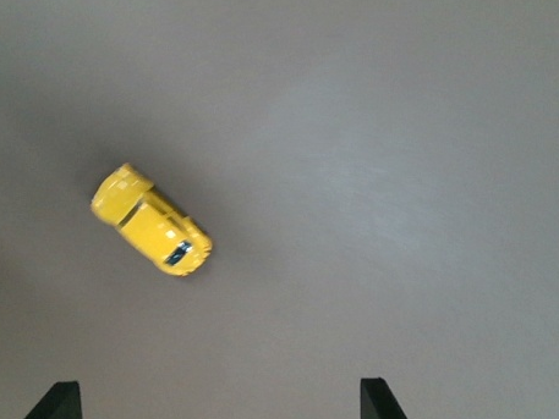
Operator: Determine the axial distance between the fingertips and the yellow beetle car. [millimeters]
Robot: 204
Operator: wrist camera vertical offset from the gripper axis to the yellow beetle car
[millimeters] Positive means down.
Robot: -45
Operator: Whether the yellow beetle car is to the gripper's right.
Robot: no
